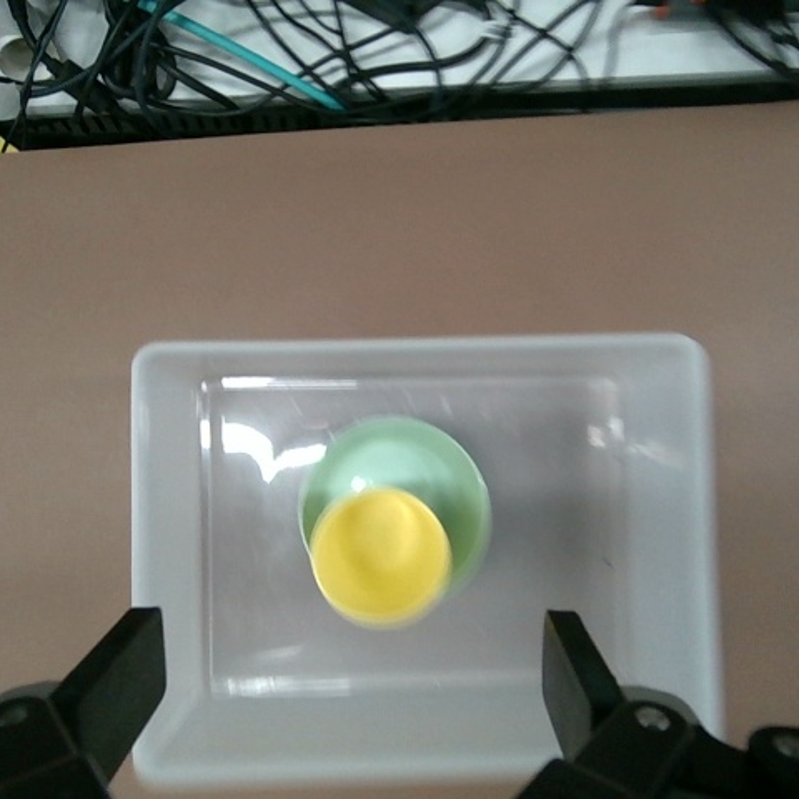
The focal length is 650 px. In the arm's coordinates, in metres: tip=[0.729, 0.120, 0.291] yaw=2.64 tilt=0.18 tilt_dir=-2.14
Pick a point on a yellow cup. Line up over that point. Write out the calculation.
Yellow cup: at (382, 558)
Going straight down, the gripper lands at: (374, 548)
Offset right in the picture: about 0.004 m
Offset up in the picture: about -0.006 m
Picture right, in the arm's axes = (cos(yaw), sin(yaw)) = (cos(2.64), sin(2.64)) = (-0.877, 0.481)
Picture up, in the arm's axes = (-sin(yaw), cos(yaw)) = (-0.481, -0.877)
Move = offset right * picture right + offset up * picture up = 0.004 * (-0.877, 0.481) + (-0.006) * (-0.481, -0.877) = (-0.001, 0.007) m
Target = tip + move = (0.729, 0.120) + (-0.001, 0.007) = (0.728, 0.127) m
Length of the move = sqrt((-0.001)^2 + 0.007^2) = 0.007 m
Lined up before moving (within 0.02 m)? 0.007 < 0.02, so yes
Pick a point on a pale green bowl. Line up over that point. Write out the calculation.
Pale green bowl: at (413, 475)
Going straight down, the gripper lands at: (374, 548)
Offset right in the picture: about 0.025 m
Offset up in the picture: about 0.040 m
Picture right, in the arm's axes = (cos(yaw), sin(yaw)) = (cos(2.64), sin(2.64)) = (-0.877, 0.481)
Picture up, in the arm's axes = (-sin(yaw), cos(yaw)) = (-0.481, -0.877)
Move = offset right * picture right + offset up * picture up = 0.025 * (-0.877, 0.481) + 0.040 * (-0.481, -0.877) = (-0.041, -0.023) m
Target = tip + move = (0.729, 0.120) + (-0.041, -0.023) = (0.688, 0.097) m
Length of the move = sqrt((-0.041)^2 + (-0.023)^2) = 0.047 m
Lined up before moving (within 0.02 m)? 0.047 >= 0.02, so no
